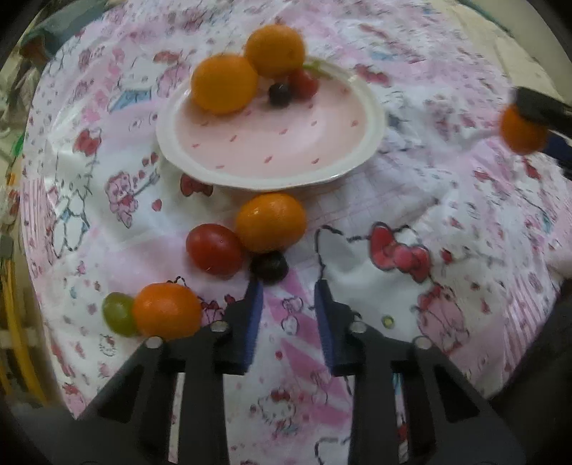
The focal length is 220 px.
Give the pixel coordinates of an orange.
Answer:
(520, 134)

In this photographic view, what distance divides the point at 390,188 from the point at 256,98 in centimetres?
15.2

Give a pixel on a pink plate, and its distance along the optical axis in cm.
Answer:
(286, 150), 17.0 cm

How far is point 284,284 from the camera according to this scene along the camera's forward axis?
14.4 cm

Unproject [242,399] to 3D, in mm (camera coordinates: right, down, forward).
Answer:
(-29, 109, 109)

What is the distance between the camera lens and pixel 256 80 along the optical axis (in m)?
0.166

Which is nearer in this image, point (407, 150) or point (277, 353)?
point (277, 353)

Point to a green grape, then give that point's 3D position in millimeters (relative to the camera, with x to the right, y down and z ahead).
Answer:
(118, 313), at (-109, 54, 104)

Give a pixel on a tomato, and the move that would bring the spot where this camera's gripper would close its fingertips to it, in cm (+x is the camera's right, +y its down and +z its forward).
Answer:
[303, 83], offset (1.6, -17.6, 4.8)

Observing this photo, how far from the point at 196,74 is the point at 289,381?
245 mm

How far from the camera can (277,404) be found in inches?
4.30

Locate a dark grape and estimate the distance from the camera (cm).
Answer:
(280, 94), 17.8 cm

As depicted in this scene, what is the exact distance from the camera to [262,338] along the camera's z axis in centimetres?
12.9

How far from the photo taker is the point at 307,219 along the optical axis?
6.11 inches

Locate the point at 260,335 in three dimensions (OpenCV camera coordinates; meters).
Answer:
(-0.017, 0.068, 0.130)

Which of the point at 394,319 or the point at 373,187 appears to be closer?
the point at 394,319

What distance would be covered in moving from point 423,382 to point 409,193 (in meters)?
0.149

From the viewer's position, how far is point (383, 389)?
0.047 m

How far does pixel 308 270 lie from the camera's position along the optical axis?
147 mm

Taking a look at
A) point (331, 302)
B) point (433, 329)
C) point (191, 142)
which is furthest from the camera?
point (191, 142)

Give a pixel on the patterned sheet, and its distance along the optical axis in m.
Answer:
[393, 222], 0.154 m

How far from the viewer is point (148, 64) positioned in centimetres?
18.6

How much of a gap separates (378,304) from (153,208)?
178mm
